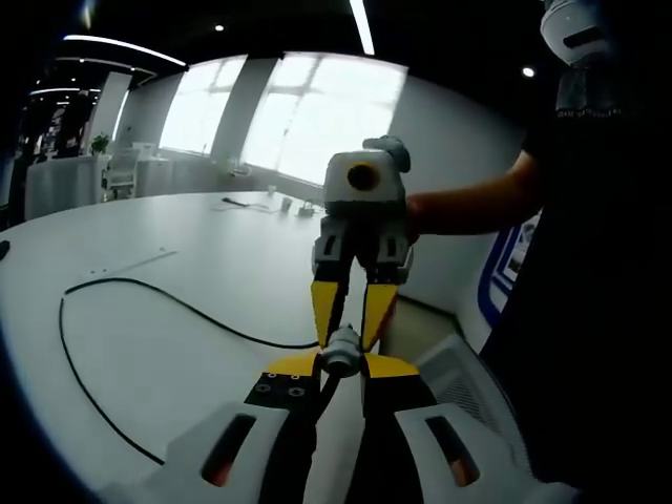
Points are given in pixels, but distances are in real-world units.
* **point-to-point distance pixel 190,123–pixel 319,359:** 15.1 feet
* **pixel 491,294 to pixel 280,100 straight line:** 11.2 feet
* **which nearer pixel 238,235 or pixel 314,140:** pixel 238,235
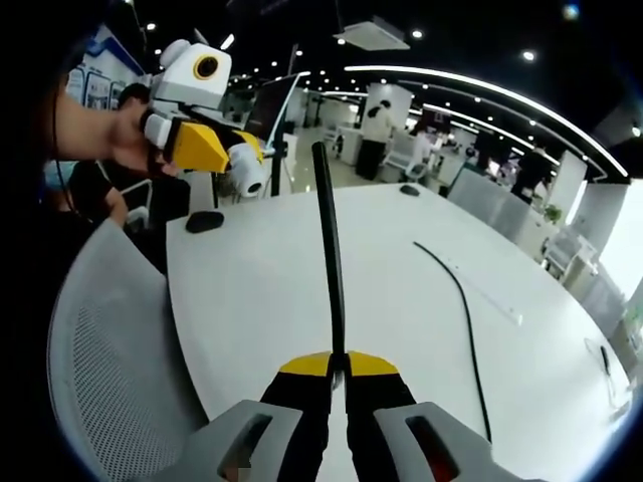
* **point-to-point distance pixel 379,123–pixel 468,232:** 10.1 feet
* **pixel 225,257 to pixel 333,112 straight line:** 18.7 feet
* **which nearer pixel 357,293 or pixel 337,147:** pixel 357,293
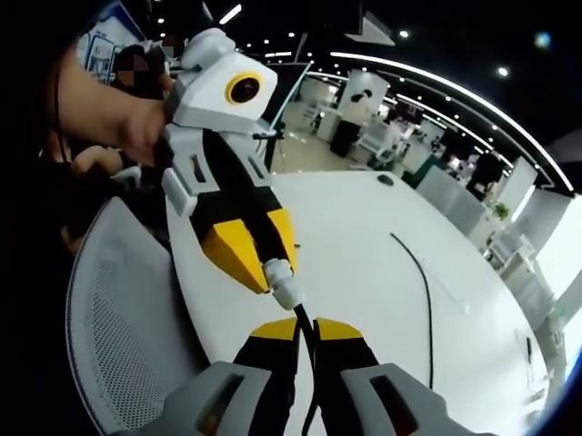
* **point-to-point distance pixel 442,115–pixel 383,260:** 21.6 feet
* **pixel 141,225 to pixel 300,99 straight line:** 18.4 feet
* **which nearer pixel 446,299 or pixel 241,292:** pixel 241,292
